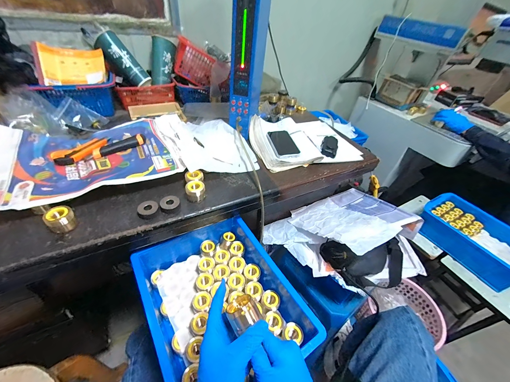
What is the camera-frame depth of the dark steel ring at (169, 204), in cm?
46.9
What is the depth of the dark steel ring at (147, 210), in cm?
45.4
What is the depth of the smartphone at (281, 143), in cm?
70.3
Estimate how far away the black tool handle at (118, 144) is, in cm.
56.2
